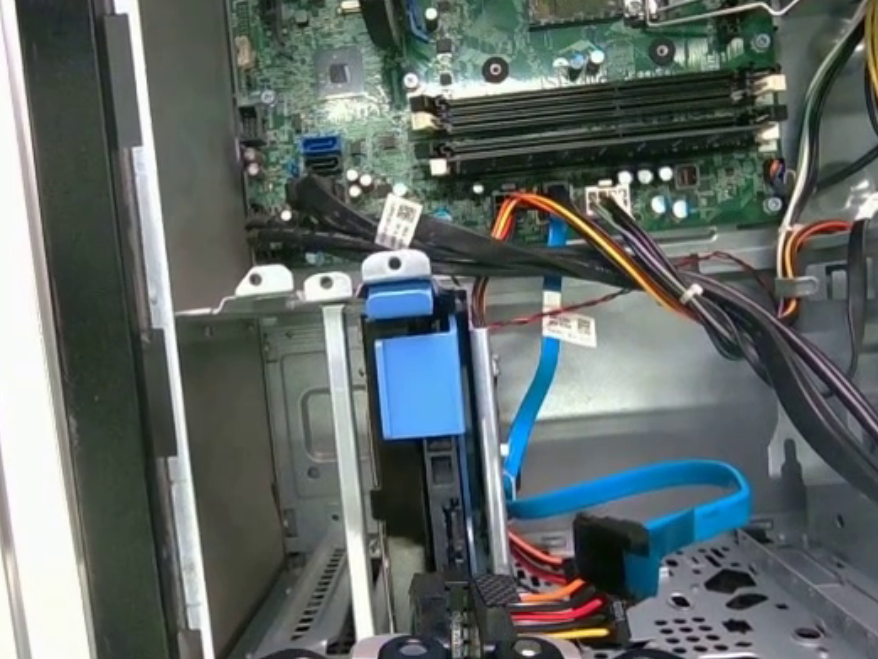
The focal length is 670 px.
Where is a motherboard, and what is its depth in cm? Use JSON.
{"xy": [450, 73], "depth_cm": 30.6}
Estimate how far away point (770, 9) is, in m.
0.296
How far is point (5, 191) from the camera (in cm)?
34.1
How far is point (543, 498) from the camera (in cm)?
22.3
